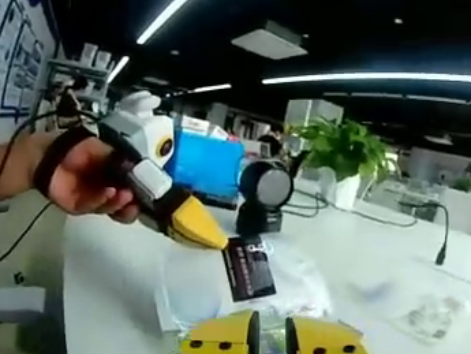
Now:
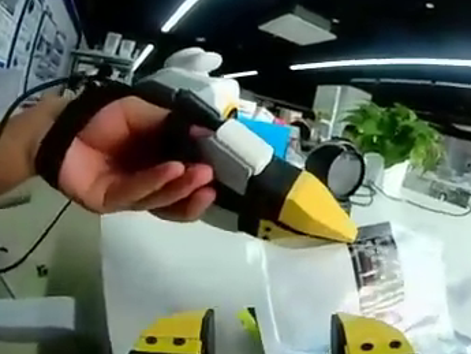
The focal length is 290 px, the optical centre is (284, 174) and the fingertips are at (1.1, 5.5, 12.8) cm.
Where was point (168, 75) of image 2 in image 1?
[116, 118]
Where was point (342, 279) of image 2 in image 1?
[220, 274]
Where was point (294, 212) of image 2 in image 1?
[179, 225]
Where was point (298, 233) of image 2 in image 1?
[187, 238]
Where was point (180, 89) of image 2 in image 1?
[122, 132]
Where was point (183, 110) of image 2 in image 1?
[121, 148]
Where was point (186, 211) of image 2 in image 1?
[124, 217]
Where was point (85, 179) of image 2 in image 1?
[64, 194]
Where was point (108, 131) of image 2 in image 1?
[77, 162]
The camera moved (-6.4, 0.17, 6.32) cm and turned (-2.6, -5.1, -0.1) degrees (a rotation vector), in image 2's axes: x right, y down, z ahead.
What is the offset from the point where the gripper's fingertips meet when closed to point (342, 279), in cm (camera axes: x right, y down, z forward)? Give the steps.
In image 1: (220, 274)
Lens distortion: too large to triangulate
Depth ~ 14.4 cm
Right of the camera ~ 3.0 cm
Down from the camera ~ 5.6 cm
From the fingertips = (right, down, depth) - fingertips = (3.0, 5.6, 14.4) - (1.1, 5.5, 12.8) = (1.9, 0.1, 1.6) cm
Between the fingers? no
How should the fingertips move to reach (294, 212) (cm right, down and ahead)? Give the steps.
In image 1: (179, 225)
Lens distortion: too large to triangulate
Depth ~ 14.1 cm
Right of the camera = (x - centre x) * depth / focal length = (294 - 284) * 14.1 / 290 = 0.5 cm
Down from the camera = (y - centre y) * depth / focal length = (212 - 174) * 14.1 / 290 = 1.8 cm
From the fingertips = (right, down, depth) - fingertips = (0.5, 1.8, 14.1) - (1.1, 5.5, 12.8) = (-0.6, -3.7, 1.3) cm
Between the fingers? no
